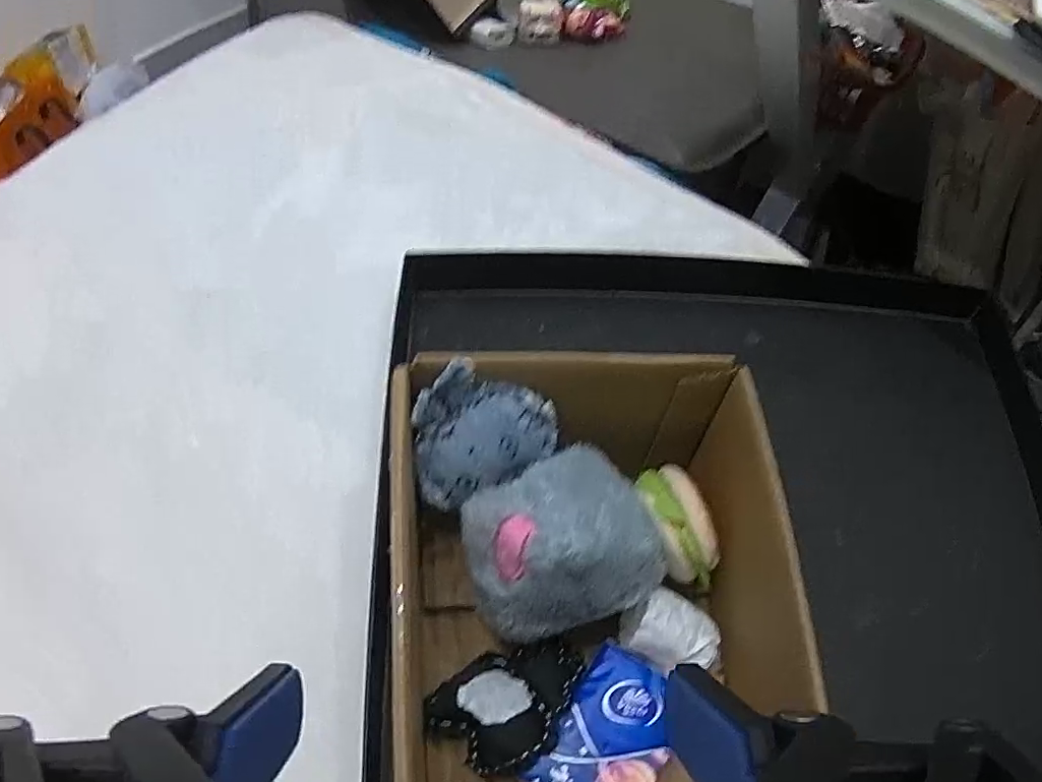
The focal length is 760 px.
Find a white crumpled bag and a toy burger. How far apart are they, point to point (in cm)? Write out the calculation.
White crumpled bag: at (673, 625), depth ≈ 32.0 cm
Toy burger: at (684, 524), depth ≈ 33.2 cm
Offset across the image ≈ 4.5 cm
Depth offset = 33.2 − 32.0 = 1.2 cm
Distance = √(offset across the image² + depth offset²) = √(4.5² + 1.2²) = 4.7 cm
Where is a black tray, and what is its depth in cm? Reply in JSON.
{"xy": [952, 469], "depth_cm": 41.5}
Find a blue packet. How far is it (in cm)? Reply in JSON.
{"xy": [602, 749], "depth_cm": 30.7}
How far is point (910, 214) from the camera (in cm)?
84.4
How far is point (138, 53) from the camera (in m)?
1.340
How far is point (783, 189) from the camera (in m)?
0.778
